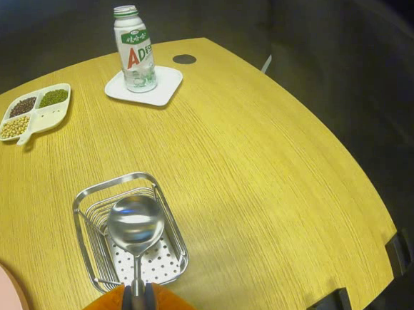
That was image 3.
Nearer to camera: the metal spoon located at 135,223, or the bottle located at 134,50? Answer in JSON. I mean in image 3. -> {"result": "metal spoon"}
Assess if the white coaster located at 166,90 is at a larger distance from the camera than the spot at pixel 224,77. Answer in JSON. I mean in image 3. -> {"result": false}
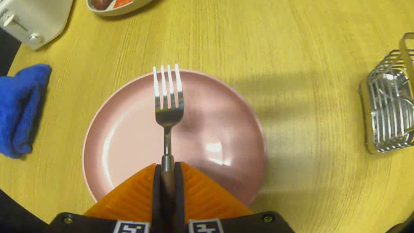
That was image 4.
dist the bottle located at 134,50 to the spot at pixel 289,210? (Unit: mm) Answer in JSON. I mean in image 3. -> {"result_mm": 370}
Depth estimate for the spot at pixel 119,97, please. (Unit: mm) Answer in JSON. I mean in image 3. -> {"result_mm": 412}
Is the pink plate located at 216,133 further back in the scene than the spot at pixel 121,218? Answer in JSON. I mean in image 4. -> {"result": true}
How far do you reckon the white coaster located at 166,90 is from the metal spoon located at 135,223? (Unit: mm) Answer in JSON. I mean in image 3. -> {"result_mm": 348}
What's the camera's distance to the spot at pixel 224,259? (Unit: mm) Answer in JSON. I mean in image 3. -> {"result_mm": 248}
